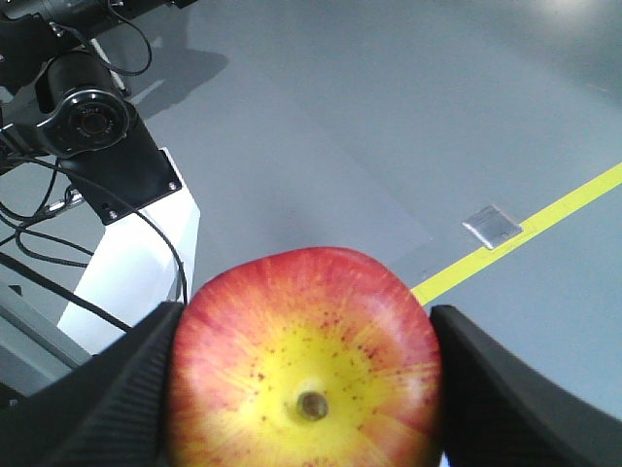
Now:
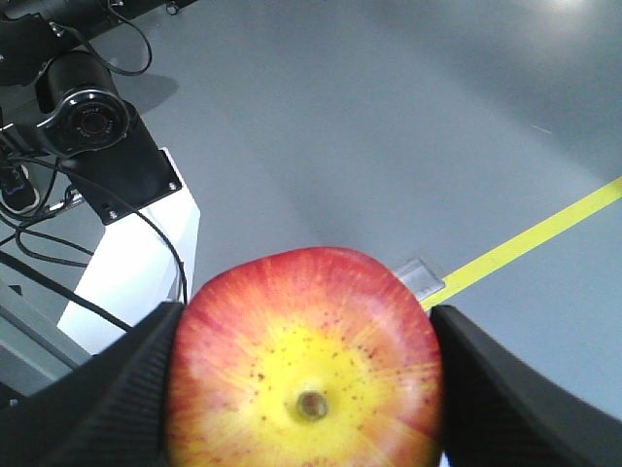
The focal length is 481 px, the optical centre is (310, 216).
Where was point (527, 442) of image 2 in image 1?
on the gripper
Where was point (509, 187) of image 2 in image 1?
[572, 140]
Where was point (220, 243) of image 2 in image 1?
[296, 201]
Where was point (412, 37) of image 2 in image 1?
[454, 7]
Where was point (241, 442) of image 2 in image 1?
moved
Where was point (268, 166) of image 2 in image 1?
[331, 130]
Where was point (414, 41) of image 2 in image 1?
[457, 11]
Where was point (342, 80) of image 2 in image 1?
[391, 49]
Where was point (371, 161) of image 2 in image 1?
[433, 121]
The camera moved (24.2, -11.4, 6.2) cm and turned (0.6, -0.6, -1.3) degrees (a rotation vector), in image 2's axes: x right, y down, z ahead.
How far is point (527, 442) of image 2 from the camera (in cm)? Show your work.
In image 1: it moves with the camera, so can't triangulate
Estimated depth ≈ 7.2 cm
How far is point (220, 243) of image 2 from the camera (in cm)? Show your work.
In image 1: (296, 201)
Lens distortion: small
Without the rotation = (296, 201) rotated by (-0.6, 0.6, 1.3) degrees = (301, 206)
Shift in x = 301 − 220 = 81 px
Pixels from centre = 301 − 310 = -9 px
Depth = (focal length × move right − pixels from centre × move ahead) / shift = (481 × 24.2 − (-9) × 6.2) / 81 = (11640.2 − (-55.8)) / 81 = 11696 / 81 = 144.4 cm
